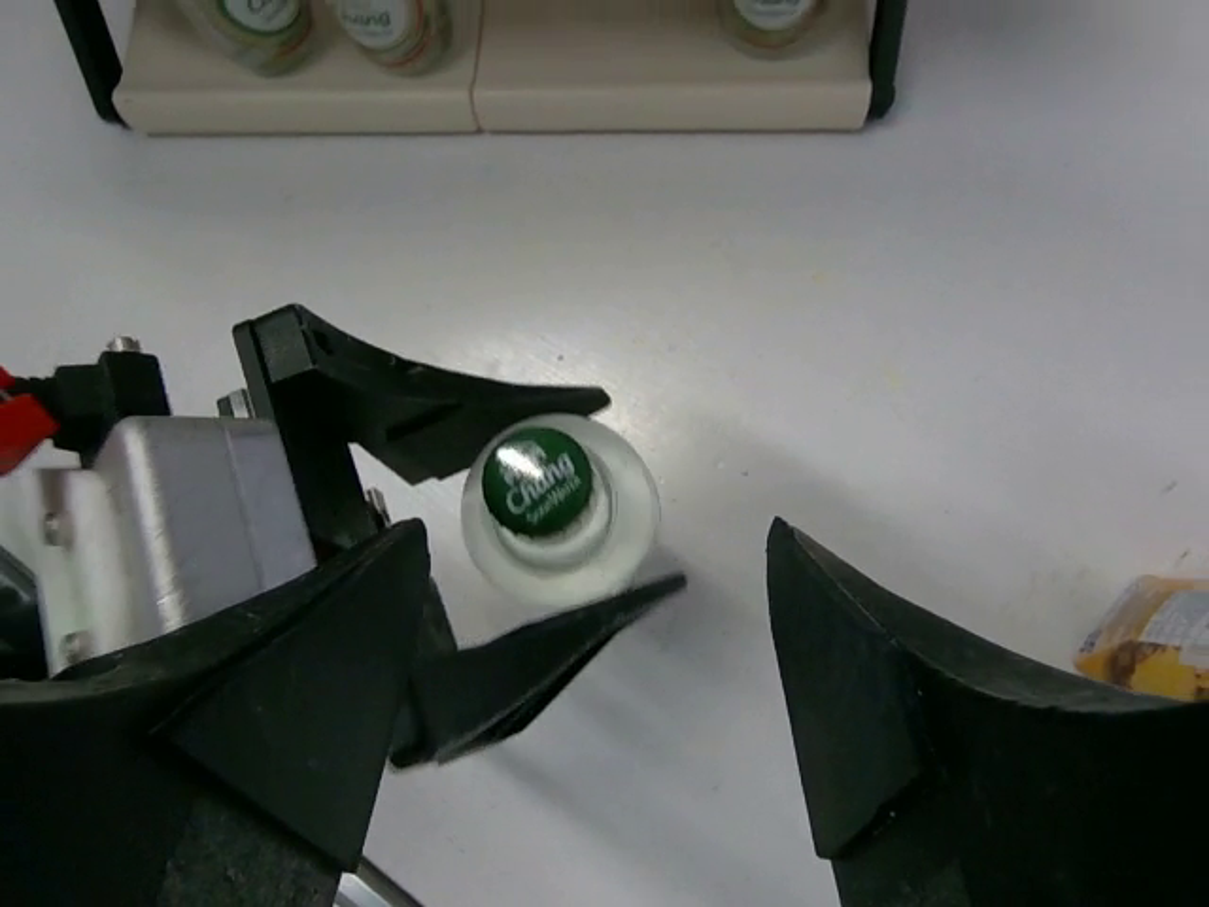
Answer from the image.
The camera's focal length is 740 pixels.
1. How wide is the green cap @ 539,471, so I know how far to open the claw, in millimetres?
26 mm.
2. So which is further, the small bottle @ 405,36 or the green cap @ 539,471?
The small bottle.
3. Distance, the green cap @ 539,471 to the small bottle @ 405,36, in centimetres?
34 cm.
